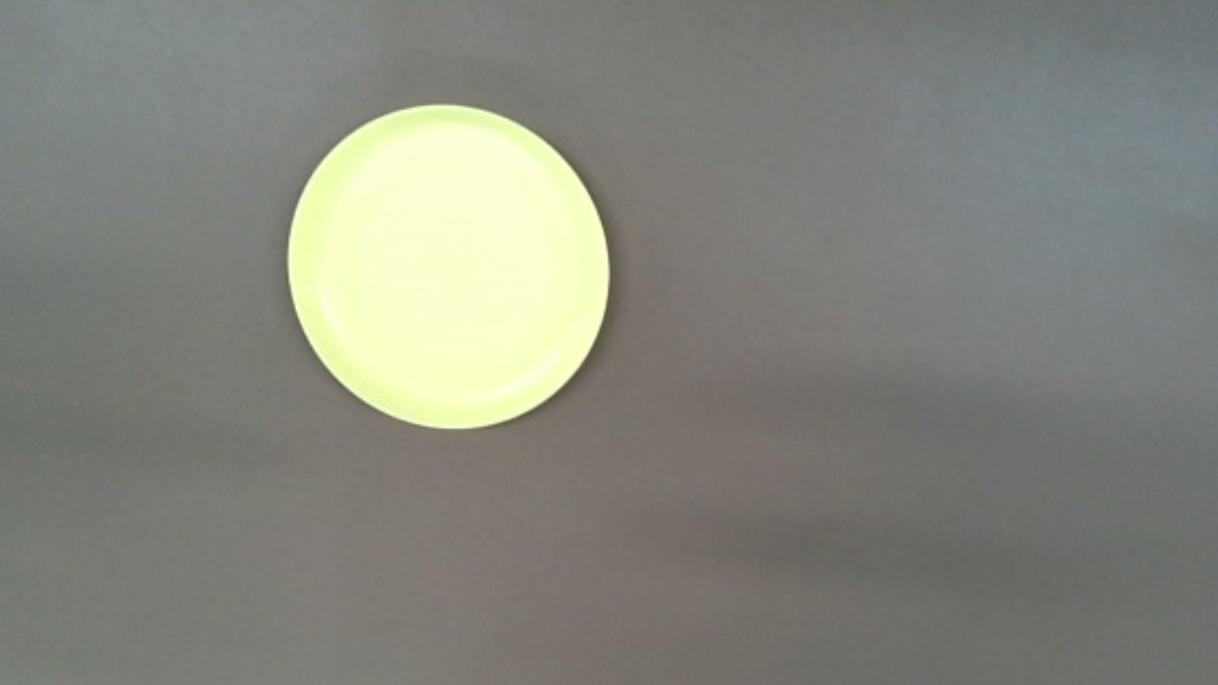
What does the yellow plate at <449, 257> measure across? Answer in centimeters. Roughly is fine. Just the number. 19
